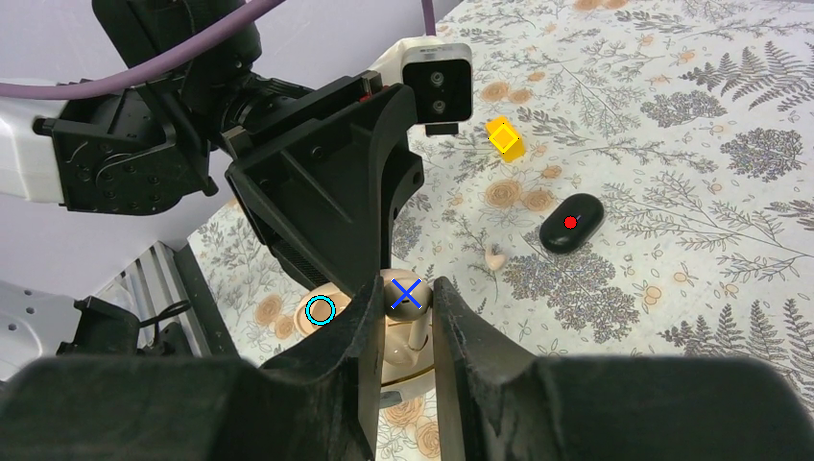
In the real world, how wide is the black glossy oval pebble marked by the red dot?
About 3.9 cm.

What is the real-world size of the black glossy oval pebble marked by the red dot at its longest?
About 6.6 cm.

